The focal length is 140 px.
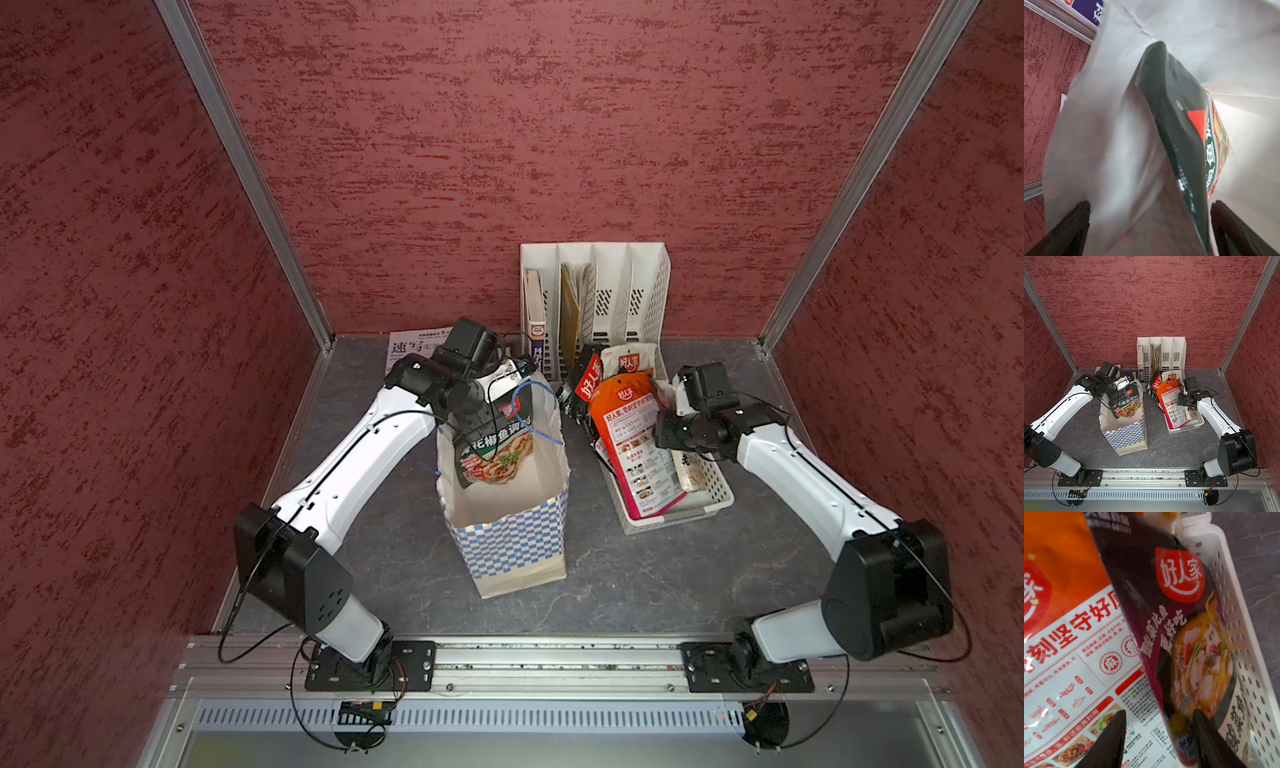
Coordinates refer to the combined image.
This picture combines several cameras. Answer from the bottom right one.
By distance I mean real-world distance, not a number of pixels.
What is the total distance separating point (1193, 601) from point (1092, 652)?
0.250 feet

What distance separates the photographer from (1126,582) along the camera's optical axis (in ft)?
0.22

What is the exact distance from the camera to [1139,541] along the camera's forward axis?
7.7 cm

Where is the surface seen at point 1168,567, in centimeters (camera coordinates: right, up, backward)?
(1.0, 4.2, -8.8)

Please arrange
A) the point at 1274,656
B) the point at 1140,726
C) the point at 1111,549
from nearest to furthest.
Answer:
the point at 1111,549
the point at 1140,726
the point at 1274,656

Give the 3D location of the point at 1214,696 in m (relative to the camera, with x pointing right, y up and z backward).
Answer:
(0.045, -0.039, -0.104)

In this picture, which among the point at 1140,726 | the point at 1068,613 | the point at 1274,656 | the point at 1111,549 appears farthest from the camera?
the point at 1274,656

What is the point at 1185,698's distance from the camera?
84 millimetres

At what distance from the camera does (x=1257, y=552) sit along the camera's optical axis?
21.1cm

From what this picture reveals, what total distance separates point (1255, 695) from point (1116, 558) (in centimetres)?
17.9

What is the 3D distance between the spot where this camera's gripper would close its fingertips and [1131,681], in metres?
0.03

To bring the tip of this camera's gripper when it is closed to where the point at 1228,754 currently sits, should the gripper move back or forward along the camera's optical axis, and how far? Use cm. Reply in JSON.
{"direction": "back", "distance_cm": 3.4}

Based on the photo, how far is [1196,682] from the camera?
93 mm

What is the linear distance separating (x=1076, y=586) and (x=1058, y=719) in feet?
0.26

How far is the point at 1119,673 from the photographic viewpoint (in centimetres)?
10.0

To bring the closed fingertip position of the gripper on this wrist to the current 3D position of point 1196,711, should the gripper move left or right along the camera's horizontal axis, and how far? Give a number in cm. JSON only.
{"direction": "right", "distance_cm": 2.4}

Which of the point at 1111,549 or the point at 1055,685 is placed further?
the point at 1055,685

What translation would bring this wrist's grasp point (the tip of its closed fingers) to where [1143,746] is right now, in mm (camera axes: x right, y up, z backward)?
(-11, -33, -24)

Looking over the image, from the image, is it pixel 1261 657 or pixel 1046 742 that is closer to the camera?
pixel 1046 742

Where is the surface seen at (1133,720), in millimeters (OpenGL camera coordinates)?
(-13, -57, -110)

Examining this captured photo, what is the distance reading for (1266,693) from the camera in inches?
5.05

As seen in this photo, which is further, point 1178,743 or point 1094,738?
point 1094,738

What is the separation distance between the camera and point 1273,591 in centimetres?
20.4

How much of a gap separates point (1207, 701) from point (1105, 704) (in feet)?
0.23

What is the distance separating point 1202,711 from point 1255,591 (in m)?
0.20

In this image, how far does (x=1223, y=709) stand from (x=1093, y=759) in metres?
0.09

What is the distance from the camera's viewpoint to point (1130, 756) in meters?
0.12
